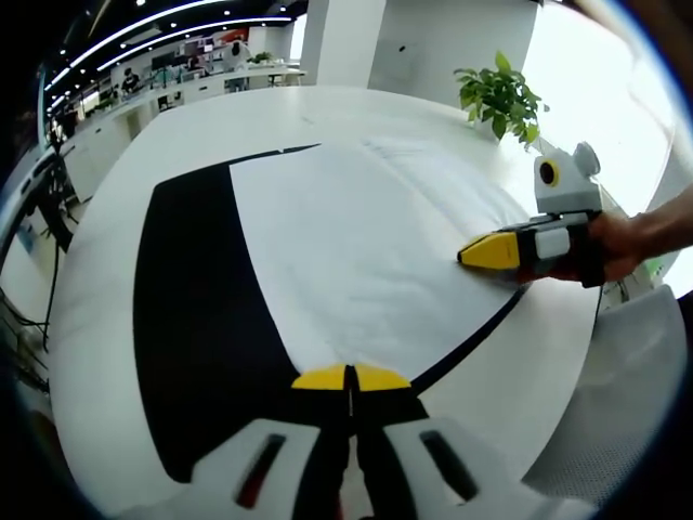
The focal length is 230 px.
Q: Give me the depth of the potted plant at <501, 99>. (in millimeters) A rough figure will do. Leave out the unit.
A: 523
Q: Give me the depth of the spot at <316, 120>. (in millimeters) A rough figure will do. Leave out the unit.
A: 396
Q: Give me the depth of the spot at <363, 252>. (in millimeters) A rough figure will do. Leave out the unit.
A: 175
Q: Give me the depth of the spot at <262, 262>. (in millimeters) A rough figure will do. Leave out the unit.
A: 159
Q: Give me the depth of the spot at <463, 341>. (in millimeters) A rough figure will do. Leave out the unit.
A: 141
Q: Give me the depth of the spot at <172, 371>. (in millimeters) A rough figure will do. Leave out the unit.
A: 97
